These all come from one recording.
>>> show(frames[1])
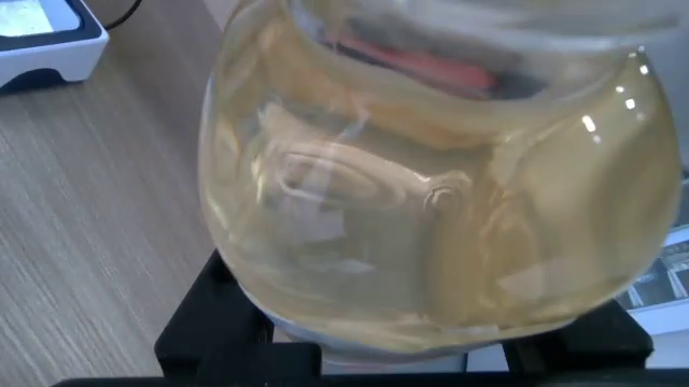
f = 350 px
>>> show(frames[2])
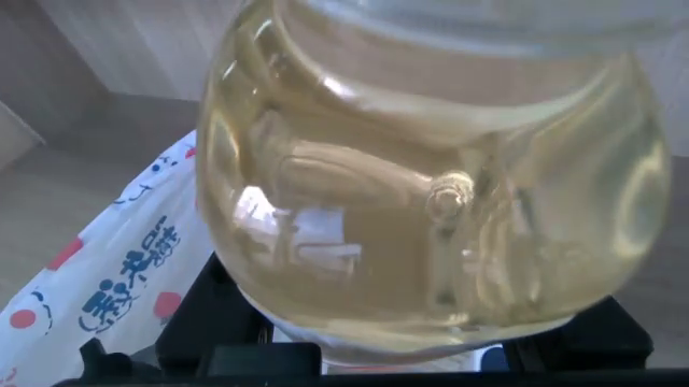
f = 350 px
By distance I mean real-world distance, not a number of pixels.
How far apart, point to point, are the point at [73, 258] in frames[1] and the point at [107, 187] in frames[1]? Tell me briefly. About 76 millimeters, straight-line.
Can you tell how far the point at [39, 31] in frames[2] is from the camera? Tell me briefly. 533 millimeters or so.
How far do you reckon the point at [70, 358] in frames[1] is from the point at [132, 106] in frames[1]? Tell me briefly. Looks like 265 millimeters.
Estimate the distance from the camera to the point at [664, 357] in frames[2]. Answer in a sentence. The point at [664, 357] in frames[2] sits about 247 millimeters away.
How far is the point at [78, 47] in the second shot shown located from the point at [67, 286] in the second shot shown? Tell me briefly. Somewhere around 527 millimeters.
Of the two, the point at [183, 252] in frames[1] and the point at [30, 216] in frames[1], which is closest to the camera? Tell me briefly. Going with the point at [30, 216] in frames[1].
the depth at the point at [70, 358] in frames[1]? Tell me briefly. Maybe 260 millimeters.
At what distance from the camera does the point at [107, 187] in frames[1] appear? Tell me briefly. Close to 334 millimeters.
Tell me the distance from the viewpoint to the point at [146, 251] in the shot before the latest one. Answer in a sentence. The point at [146, 251] in the shot before the latest one sits about 338 millimeters away.
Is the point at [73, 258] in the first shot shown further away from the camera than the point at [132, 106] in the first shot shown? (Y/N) N.
